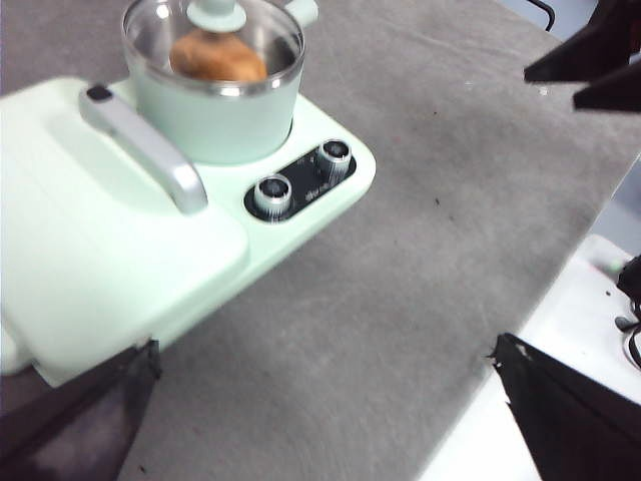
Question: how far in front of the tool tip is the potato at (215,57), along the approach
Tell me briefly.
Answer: 12.6 in more.

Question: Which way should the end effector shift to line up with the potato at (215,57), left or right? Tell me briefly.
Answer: The potato at (215,57)? left.

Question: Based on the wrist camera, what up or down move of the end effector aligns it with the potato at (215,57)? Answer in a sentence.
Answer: You need 3.2 in up.

